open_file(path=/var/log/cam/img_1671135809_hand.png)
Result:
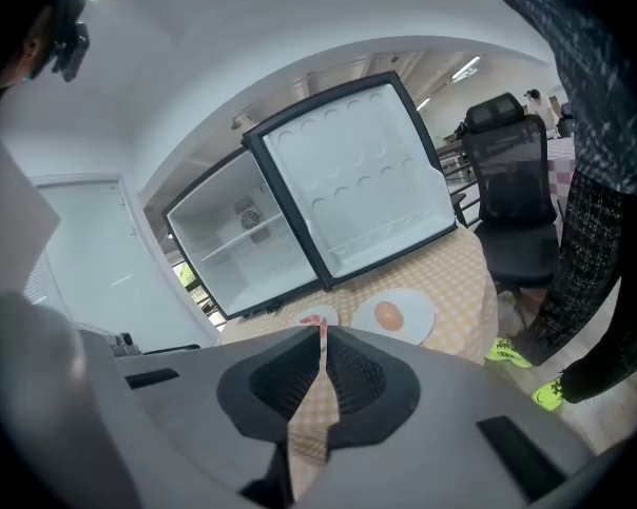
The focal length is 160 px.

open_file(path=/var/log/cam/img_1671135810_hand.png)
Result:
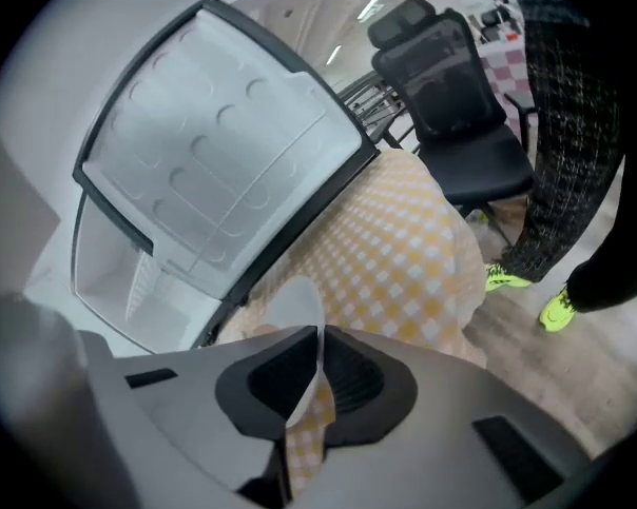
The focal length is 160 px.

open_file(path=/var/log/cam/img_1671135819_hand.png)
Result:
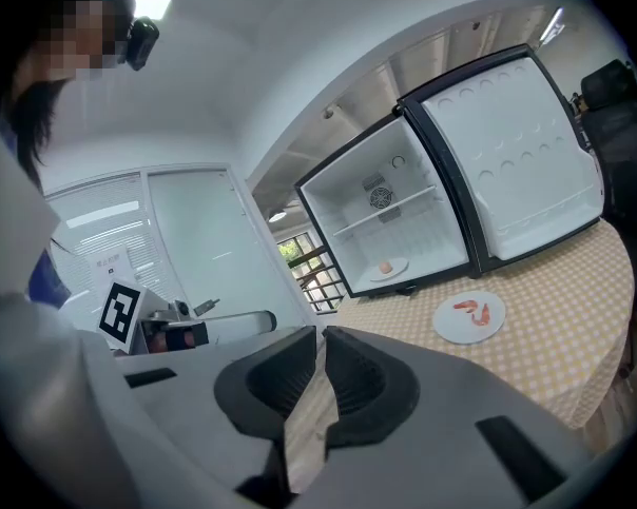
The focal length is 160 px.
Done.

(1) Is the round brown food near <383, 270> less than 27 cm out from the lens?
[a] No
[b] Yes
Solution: [a] No
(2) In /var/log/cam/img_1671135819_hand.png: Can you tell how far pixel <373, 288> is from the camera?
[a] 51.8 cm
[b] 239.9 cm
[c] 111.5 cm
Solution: [a] 51.8 cm
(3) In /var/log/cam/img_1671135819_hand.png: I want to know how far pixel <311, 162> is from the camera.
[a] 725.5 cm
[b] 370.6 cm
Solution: [b] 370.6 cm
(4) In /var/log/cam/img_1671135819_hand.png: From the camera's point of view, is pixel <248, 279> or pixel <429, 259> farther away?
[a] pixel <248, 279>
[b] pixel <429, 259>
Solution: [a] pixel <248, 279>
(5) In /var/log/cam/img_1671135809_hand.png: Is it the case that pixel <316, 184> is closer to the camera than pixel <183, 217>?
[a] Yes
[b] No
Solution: [a] Yes
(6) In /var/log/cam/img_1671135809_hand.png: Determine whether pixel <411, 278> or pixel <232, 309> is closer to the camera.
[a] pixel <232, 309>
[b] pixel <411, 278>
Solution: [b] pixel <411, 278>
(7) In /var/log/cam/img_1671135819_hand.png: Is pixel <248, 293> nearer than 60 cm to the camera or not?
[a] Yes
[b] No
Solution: [b] No
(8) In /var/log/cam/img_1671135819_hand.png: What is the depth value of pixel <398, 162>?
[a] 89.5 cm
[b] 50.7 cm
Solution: [b] 50.7 cm
